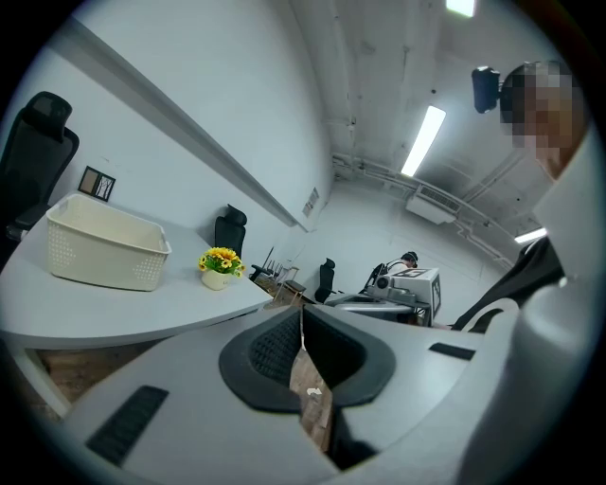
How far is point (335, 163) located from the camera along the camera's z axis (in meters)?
2.713

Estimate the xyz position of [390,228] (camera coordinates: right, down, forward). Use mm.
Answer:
(1855, -203, 2718)

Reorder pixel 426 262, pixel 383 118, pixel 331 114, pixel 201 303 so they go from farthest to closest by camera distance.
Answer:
1. pixel 426 262
2. pixel 331 114
3. pixel 383 118
4. pixel 201 303

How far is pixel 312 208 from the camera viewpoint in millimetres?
2858

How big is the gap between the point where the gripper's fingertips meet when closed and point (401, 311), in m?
0.099

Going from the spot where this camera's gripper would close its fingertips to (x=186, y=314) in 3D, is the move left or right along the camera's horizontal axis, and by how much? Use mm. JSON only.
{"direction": "left", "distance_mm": 336}

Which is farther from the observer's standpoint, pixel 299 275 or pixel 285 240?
pixel 299 275

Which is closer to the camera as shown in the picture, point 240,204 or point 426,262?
point 240,204

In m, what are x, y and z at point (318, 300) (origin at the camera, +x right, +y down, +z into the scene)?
(0.316, 1.199, 2.602)

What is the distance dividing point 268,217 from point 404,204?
2.889 metres

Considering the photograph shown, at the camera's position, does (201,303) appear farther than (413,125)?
No

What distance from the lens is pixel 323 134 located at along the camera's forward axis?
1975mm

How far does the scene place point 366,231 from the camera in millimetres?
2843

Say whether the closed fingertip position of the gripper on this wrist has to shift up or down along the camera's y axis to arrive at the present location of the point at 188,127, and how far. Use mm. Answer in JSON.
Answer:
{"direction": "up", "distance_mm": 829}

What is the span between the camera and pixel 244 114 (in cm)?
87.1

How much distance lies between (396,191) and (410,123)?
1740 millimetres

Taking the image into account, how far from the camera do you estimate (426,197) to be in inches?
78.77

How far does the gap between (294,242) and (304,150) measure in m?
1.721

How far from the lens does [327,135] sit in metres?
2.083

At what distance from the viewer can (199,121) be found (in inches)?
25.33

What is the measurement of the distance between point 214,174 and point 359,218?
275.6cm

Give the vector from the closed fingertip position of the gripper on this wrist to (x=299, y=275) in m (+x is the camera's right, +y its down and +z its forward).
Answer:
(-0.060, 0.733, 2.881)

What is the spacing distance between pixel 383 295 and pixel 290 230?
8.175ft

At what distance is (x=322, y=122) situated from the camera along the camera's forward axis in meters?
1.789

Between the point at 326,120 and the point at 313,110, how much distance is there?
1.120 ft

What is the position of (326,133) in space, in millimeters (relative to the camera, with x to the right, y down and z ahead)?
(393, -1723, 2010)

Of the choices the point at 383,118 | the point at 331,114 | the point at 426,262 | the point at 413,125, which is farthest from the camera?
the point at 426,262
